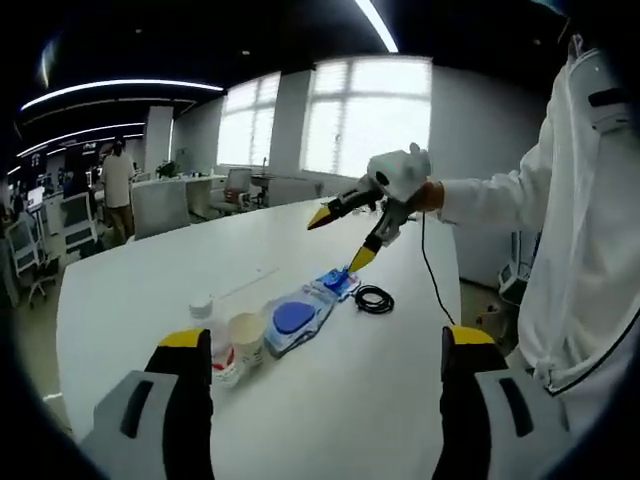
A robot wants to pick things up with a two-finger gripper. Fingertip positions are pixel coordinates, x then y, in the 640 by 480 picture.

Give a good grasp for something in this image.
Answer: [[376, 300], [396, 305]]

